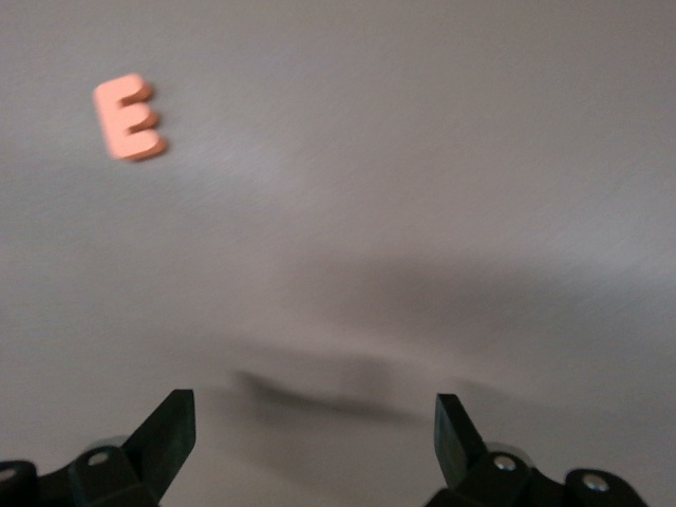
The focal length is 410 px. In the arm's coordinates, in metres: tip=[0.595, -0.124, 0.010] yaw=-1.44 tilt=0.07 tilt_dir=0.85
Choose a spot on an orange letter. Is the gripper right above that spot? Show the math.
Orange letter: pixel (125, 118)
Spot straight below the gripper: (320, 395)
Gap right in the image ≈ -0.079 m
Gap up in the image ≈ 0.123 m
Image right, in the arm's axes = (cos(yaw), sin(yaw)) = (cos(-1.44), sin(-1.44)) = (0.130, -0.991)
Image up, in the arm's axes = (-sin(yaw), cos(yaw)) = (0.991, 0.130)
Move = gap right * image right + gap up * image up = -0.079 * (0.130, -0.991) + 0.123 * (0.991, 0.130) = (0.112, 0.094) m
New position = tip + move = (0.595, -0.124) + (0.112, 0.094) = (0.707, -0.030) m
Length of the move = sqrt(0.112^2 + 0.094^2) = 0.146 m
Lined up (within 0.02 m)? 0.146 >= 0.02, so no
